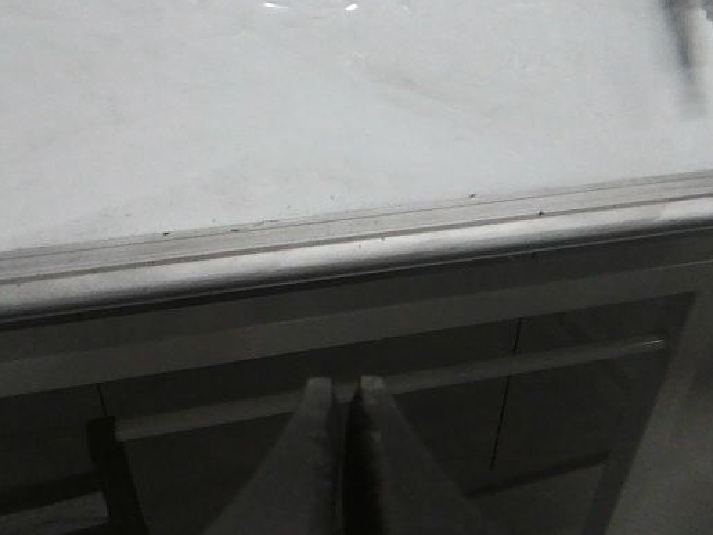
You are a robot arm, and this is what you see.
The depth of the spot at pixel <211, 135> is 0.227 metres.
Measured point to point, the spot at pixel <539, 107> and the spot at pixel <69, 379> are 0.191 metres apart.
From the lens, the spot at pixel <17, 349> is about 0.218 metres away.
